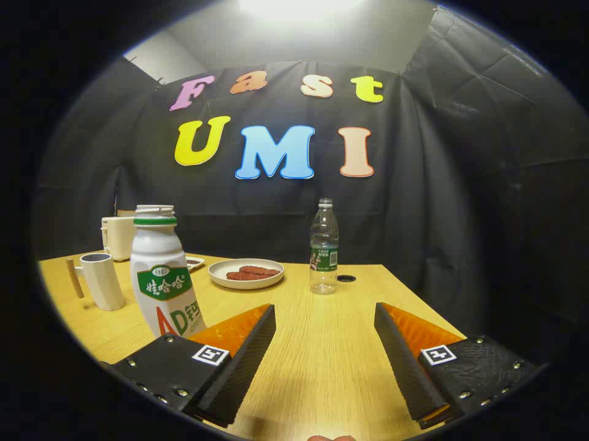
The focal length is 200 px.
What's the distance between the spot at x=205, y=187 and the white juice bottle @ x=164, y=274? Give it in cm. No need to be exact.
About 94 centimeters.

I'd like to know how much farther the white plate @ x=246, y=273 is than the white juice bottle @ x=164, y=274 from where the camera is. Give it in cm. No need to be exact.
About 37 centimeters.

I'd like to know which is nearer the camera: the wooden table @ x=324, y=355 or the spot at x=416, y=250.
The wooden table @ x=324, y=355.

